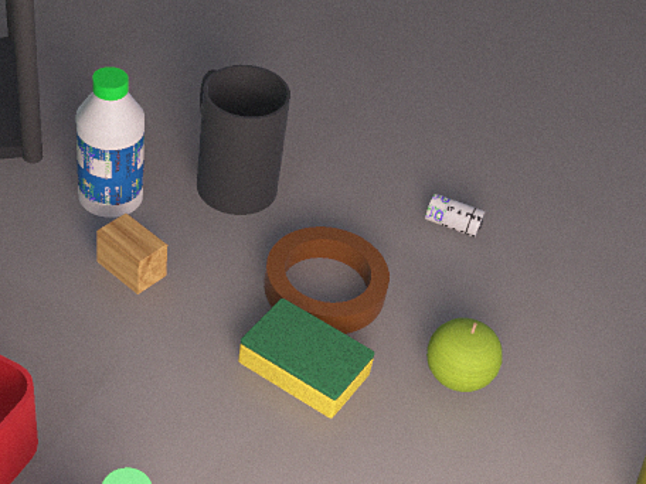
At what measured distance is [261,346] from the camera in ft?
3.03

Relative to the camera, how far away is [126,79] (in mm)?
973

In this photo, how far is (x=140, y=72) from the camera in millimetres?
1203

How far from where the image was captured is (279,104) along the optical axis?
105.0 centimetres

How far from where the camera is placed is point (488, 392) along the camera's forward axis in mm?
959
